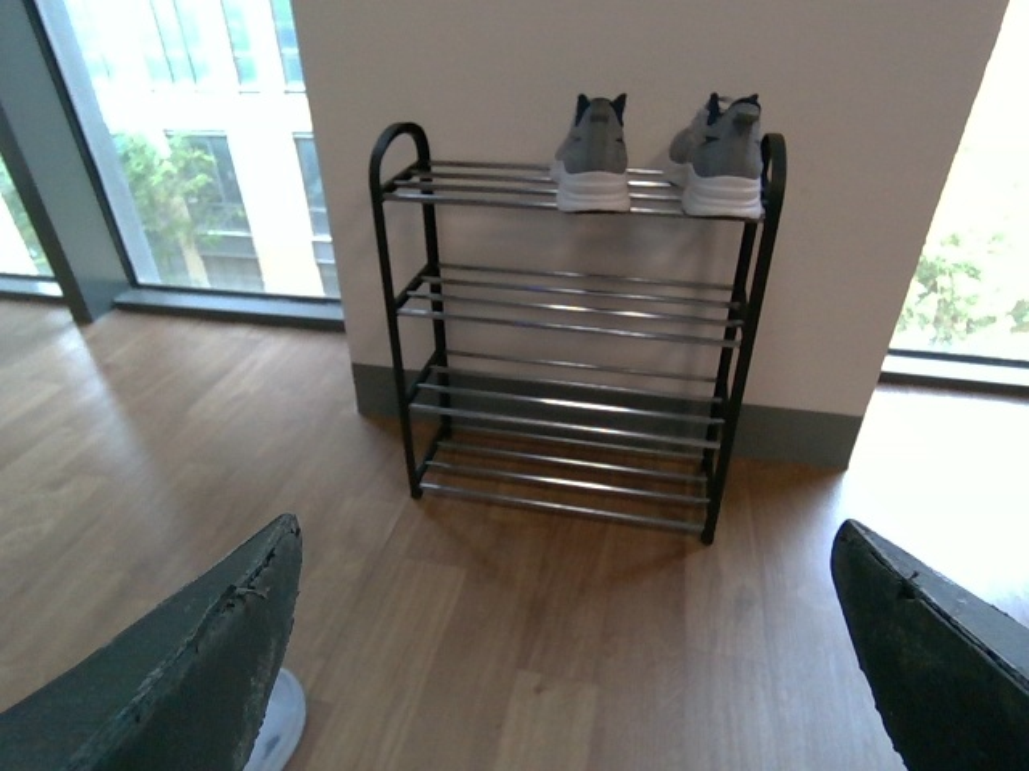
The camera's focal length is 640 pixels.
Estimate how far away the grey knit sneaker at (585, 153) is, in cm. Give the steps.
Actual span ≈ 7.3 cm
Endpoints: (556, 155), (626, 152)
Span in the image = √((626 - 556)² + (155 - 152)²) = 70 px
Depth = focal length × actual span / span in the image = 640 × 7.3 / 70 = 66.7 cm
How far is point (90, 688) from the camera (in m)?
0.064
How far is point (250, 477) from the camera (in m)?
1.046
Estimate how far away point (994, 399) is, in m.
1.252
